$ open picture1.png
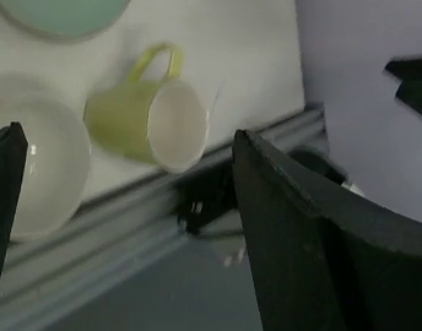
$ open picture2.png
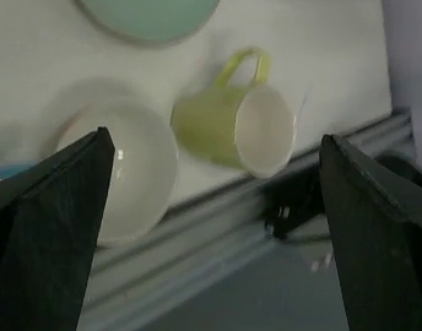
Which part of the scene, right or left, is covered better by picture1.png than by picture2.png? Right.
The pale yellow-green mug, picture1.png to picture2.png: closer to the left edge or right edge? Right edge.
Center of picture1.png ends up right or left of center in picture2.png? Right.
